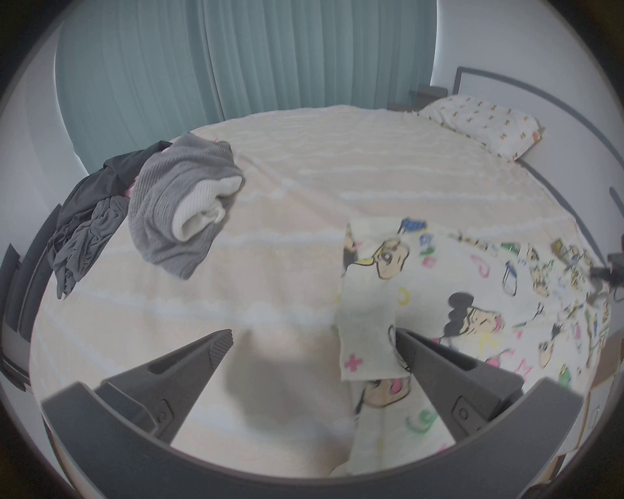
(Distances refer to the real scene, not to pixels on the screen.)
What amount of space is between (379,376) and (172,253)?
0.653 feet

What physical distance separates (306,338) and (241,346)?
0.045 meters

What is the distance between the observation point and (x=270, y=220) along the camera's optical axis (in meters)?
0.174

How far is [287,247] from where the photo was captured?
15.1 cm

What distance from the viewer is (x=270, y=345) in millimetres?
100

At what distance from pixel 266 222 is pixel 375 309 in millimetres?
134

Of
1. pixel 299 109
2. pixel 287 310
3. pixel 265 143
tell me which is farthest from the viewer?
pixel 299 109

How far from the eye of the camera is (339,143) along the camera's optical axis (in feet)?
1.109

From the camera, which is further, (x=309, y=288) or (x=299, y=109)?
(x=299, y=109)

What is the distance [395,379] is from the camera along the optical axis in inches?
2.87

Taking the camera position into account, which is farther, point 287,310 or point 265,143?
point 265,143

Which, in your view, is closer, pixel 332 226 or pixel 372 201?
pixel 332 226

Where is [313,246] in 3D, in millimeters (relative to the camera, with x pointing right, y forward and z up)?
(2, 146, 3)

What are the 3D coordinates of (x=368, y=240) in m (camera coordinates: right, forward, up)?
(0.045, 0.130, 0.007)

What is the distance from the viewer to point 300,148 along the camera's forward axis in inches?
12.80

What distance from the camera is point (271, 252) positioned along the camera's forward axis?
5.80 inches

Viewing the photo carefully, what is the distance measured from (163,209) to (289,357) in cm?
16.4

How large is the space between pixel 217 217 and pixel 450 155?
523 millimetres

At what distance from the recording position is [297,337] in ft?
0.335

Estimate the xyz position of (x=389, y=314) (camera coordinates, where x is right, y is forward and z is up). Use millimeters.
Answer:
(47, 92, -39)

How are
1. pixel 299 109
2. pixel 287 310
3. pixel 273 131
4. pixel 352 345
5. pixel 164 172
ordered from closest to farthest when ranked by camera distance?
pixel 352 345
pixel 287 310
pixel 164 172
pixel 273 131
pixel 299 109

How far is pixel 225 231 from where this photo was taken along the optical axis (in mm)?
168

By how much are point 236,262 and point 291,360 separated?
9.3 cm
